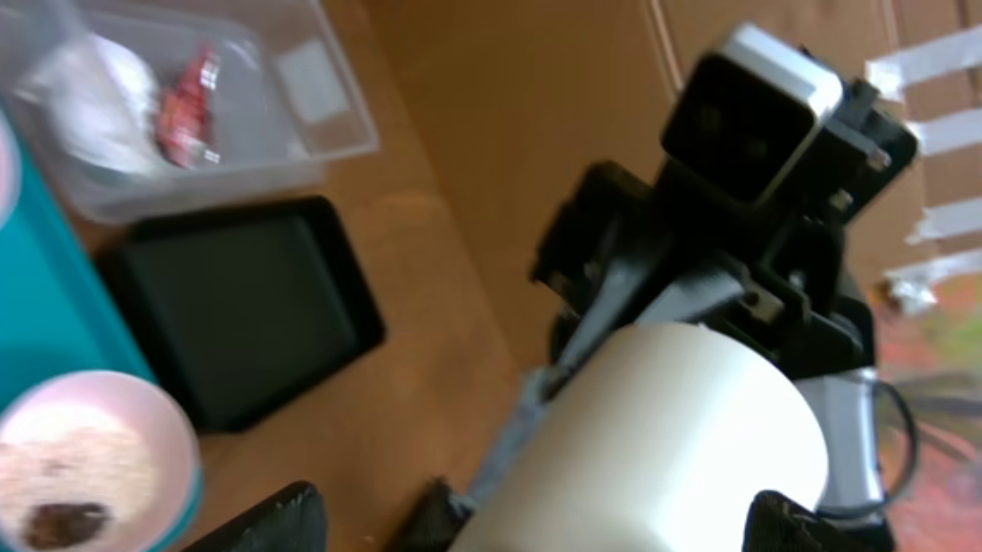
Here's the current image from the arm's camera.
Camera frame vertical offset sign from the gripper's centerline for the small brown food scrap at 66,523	down
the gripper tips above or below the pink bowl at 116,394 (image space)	below
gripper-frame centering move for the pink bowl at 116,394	left 29 cm, down 15 cm
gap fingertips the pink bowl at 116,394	40 cm
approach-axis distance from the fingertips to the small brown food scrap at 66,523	18 cm
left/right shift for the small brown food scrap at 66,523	left 29 cm
